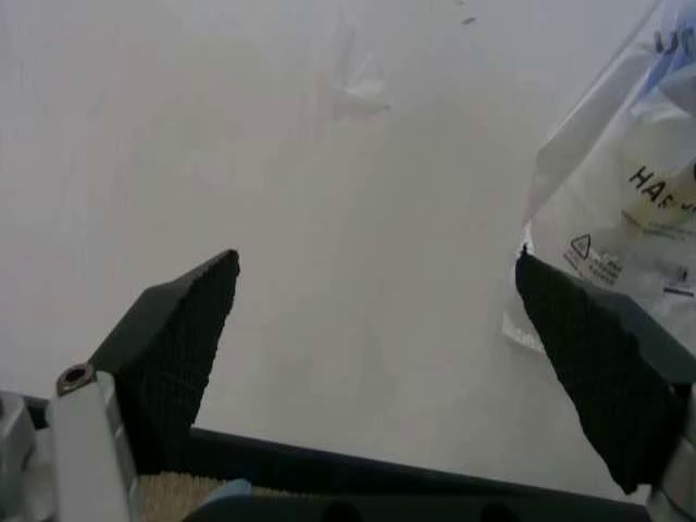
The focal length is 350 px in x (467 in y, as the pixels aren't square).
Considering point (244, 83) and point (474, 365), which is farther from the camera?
point (474, 365)

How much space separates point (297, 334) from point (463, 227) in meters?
0.211

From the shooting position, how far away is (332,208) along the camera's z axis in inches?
15.19

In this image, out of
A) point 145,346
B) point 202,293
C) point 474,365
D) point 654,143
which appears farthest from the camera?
point 474,365

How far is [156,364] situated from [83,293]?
0.411 m

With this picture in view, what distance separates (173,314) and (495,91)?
0.372 metres

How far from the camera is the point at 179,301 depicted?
90mm

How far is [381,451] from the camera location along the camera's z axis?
0.447 metres

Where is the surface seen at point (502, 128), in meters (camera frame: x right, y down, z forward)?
(0.167, -0.107, 0.373)

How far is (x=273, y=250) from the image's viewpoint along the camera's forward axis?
394mm

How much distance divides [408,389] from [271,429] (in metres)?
0.174

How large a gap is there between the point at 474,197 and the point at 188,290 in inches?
13.83

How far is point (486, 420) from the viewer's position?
44.2cm

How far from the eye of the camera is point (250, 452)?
436mm

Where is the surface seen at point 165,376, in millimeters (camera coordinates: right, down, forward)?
(-42, 20, 83)

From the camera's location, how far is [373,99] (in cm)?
36.5

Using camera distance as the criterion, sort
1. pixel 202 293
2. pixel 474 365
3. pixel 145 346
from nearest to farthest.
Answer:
pixel 145 346 < pixel 202 293 < pixel 474 365

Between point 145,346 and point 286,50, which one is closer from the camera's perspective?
point 145,346

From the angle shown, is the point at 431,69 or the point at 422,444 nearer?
the point at 431,69

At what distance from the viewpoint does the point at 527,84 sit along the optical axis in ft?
1.197

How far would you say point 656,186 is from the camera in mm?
342

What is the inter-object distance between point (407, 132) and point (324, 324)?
0.186 meters

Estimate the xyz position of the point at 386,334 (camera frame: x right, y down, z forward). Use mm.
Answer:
(48, 63, 416)
